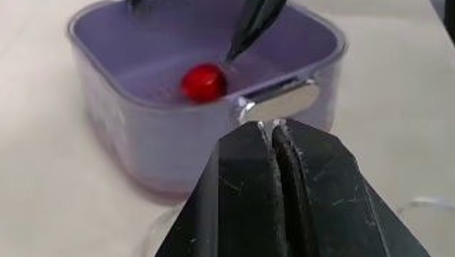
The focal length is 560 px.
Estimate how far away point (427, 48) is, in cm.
50.3
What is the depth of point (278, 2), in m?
0.321
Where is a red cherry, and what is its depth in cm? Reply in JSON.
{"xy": [206, 81], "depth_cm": 38.2}
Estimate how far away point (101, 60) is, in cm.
39.5
